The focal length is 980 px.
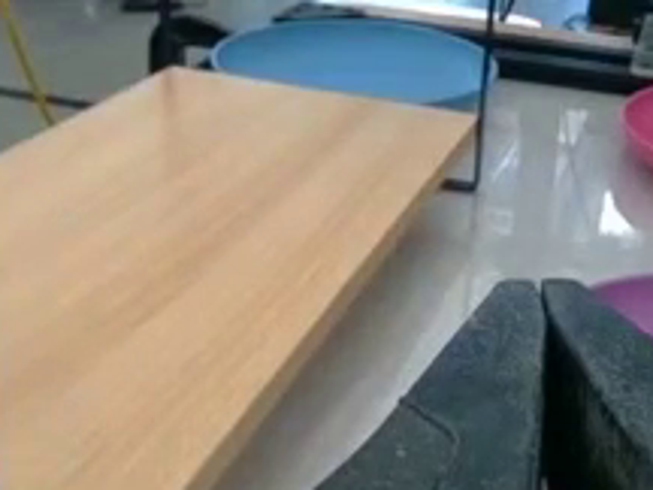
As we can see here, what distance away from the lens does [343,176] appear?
0.47 meters

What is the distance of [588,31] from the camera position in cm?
83.1

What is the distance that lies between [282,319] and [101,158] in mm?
169

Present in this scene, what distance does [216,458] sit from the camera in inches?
11.93

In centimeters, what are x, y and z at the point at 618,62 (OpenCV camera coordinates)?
(23.3, -14.6, 75.0)

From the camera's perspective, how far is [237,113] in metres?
0.54

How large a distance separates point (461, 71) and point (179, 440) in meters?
0.44

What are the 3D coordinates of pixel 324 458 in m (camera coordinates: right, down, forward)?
(0.001, 0.076, 0.364)

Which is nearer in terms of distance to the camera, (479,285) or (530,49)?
(479,285)

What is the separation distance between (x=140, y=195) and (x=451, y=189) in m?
0.19

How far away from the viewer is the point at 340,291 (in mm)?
381

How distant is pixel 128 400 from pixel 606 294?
0.718 feet

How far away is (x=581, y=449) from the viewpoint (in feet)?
0.27

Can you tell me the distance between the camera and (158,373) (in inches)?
13.30

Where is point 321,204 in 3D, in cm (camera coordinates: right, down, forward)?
(0.0, -1.9, 44.6)

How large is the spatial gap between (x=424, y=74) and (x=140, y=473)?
0.45 m

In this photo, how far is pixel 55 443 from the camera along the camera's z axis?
0.31 meters

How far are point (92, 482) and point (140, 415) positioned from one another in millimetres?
30

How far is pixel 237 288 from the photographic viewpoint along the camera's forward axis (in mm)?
383
